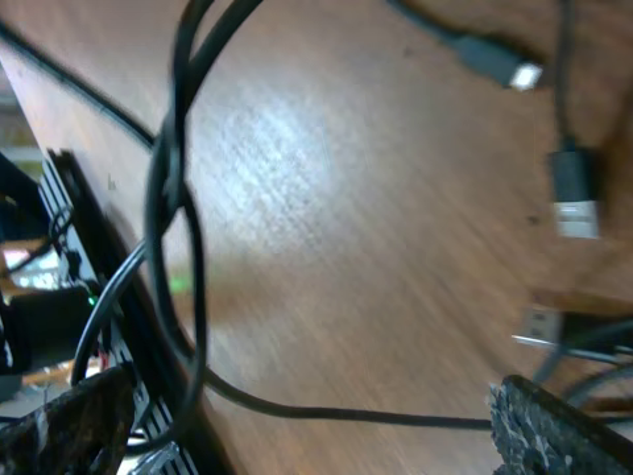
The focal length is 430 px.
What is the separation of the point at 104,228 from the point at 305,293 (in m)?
0.27

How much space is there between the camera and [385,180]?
192 mm

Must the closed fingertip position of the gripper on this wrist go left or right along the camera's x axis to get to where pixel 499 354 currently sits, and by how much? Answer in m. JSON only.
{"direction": "right", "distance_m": 0.071}

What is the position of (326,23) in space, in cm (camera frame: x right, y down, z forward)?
(0.5, -10.4, 20.6)

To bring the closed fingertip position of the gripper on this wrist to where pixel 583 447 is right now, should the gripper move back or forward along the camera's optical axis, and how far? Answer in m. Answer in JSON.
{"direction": "back", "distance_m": 0.031}

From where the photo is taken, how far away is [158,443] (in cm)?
31.0

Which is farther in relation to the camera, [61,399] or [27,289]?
[27,289]

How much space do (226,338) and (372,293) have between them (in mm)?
133

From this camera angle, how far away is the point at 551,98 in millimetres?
144

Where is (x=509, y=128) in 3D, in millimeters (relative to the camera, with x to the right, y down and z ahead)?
(70, -39, 154)

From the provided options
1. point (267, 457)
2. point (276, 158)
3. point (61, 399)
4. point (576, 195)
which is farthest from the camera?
point (267, 457)

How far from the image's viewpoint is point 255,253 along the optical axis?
26.1 centimetres

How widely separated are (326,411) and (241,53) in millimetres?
209

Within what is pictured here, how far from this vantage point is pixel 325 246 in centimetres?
22.2

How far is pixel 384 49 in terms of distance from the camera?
0.610 ft

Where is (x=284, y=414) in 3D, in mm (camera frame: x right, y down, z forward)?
(-19, 107, 259)

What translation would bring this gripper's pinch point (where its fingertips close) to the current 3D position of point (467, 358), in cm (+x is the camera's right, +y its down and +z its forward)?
(6.2, 1.5, 8.0)

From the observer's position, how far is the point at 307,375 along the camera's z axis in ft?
0.79

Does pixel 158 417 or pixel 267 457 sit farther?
pixel 158 417

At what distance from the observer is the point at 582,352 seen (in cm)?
14.5

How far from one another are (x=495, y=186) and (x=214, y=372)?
0.765 feet

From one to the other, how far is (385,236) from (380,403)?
0.08 m

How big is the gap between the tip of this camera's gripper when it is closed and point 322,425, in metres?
0.16

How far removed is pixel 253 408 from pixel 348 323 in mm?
109

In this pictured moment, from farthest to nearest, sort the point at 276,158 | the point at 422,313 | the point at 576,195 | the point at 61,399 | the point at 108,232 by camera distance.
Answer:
the point at 108,232 → the point at 276,158 → the point at 422,313 → the point at 576,195 → the point at 61,399

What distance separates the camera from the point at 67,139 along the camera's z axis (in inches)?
18.22

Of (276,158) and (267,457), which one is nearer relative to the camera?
(276,158)
